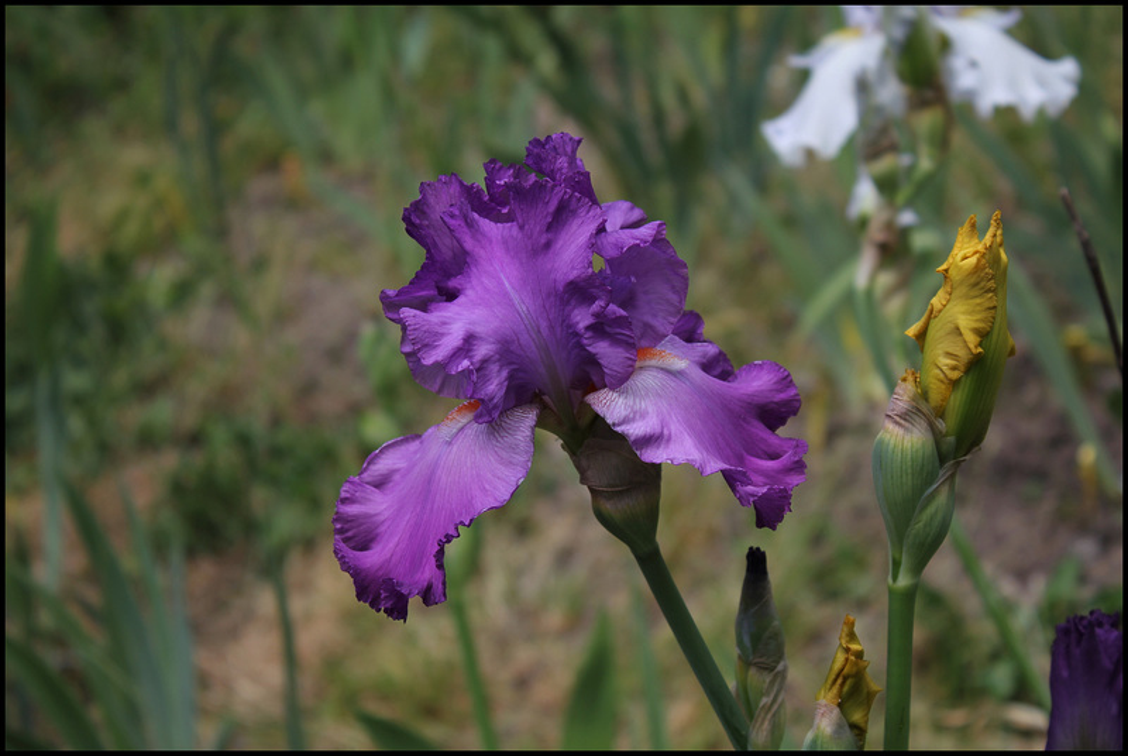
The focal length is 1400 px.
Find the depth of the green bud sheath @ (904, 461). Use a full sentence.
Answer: The range from the camera to the green bud sheath @ (904, 461) is 15.3 in.
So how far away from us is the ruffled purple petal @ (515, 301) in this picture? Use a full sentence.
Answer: From the viewpoint of this photo, the ruffled purple petal @ (515, 301) is 15.6 in away.
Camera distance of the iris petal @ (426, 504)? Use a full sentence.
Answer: In camera coordinates, the iris petal @ (426, 504) has a depth of 15.2 in.
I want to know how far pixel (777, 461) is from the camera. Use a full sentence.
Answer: The photo places pixel (777, 461) at a depth of 14.9 in.
